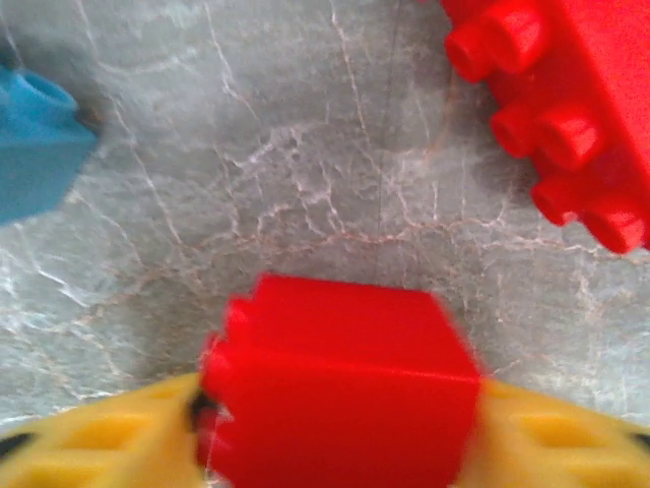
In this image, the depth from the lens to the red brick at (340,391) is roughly 0.060 meters.
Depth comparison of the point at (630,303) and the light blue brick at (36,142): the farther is the point at (630,303).
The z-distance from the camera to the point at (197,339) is 0.091 meters.
